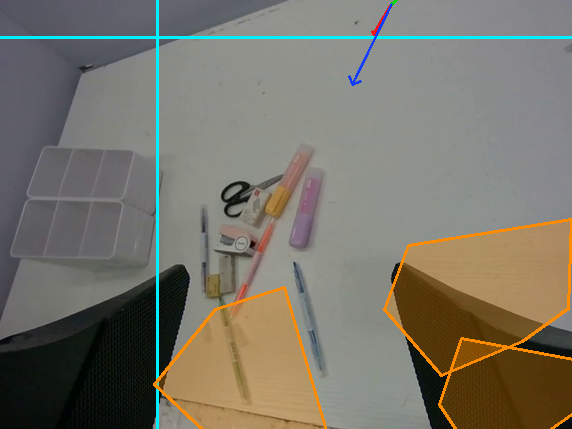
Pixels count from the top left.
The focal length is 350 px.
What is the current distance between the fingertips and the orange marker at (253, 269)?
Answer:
35.2 centimetres
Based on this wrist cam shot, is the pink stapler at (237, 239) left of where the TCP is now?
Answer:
yes
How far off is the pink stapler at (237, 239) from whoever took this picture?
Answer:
49.5 centimetres
